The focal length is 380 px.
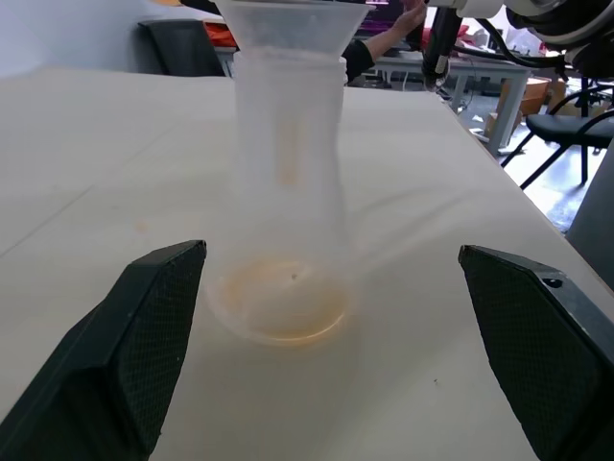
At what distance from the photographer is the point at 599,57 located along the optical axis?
0.32 meters

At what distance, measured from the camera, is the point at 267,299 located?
9.34 inches

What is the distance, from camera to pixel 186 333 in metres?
0.08

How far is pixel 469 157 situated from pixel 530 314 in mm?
458

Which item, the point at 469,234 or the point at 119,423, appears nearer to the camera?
the point at 119,423

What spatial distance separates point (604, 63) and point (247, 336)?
37.3 cm

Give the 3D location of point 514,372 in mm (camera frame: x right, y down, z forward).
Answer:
(43, 29, 77)

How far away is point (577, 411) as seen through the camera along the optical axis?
0.202ft

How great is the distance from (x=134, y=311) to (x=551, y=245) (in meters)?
0.35

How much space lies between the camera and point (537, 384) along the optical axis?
7.0 cm

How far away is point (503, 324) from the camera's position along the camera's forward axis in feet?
0.27

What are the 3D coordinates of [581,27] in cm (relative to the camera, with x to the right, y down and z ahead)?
(21.9, -16.4, 29.7)

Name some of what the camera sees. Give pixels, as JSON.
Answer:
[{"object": "bottle", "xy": [286, 202]}]

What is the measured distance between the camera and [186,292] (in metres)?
0.08

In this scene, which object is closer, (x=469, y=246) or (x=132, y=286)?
(x=132, y=286)

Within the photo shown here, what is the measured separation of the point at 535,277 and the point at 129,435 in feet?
0.26

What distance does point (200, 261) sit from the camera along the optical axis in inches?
3.72

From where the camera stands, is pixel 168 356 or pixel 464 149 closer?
pixel 168 356
